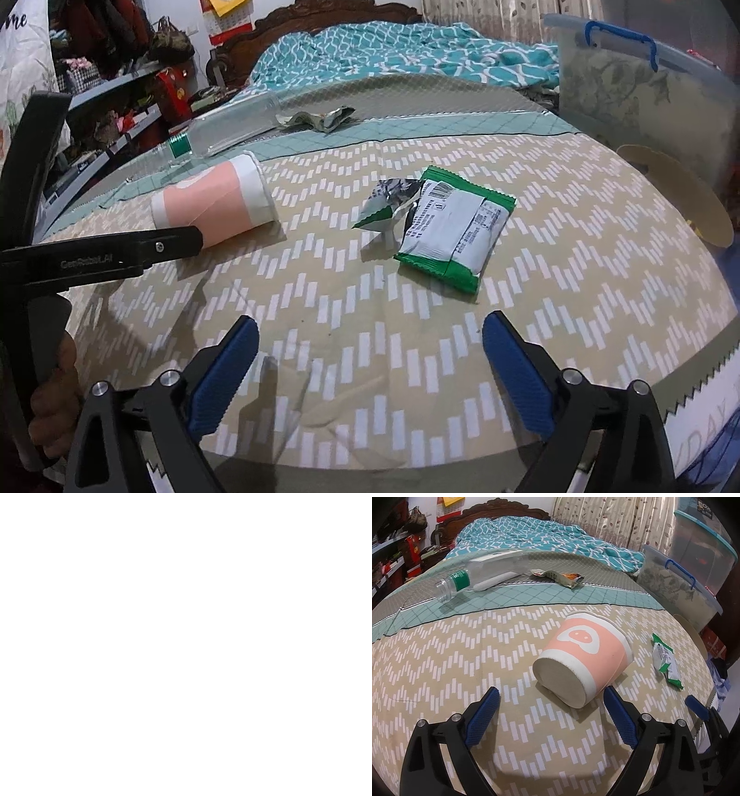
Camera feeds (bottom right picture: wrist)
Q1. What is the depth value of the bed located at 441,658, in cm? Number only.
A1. 12.6

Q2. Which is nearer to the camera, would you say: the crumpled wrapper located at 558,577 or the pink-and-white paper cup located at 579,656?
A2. pink-and-white paper cup

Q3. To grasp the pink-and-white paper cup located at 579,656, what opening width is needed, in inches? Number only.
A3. 2.4

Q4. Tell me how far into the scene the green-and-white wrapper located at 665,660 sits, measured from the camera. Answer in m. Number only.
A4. 0.151

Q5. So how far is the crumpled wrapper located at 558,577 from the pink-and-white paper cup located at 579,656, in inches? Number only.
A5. 9.1

